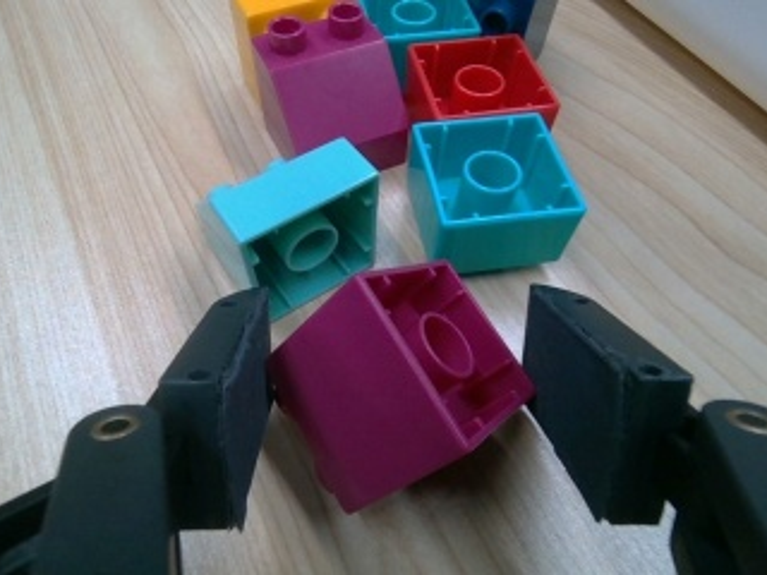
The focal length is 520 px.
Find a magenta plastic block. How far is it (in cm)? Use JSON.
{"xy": [401, 382], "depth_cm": 6.9}
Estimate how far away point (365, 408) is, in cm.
7.4
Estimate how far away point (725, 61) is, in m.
0.153
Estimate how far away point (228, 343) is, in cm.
7.5
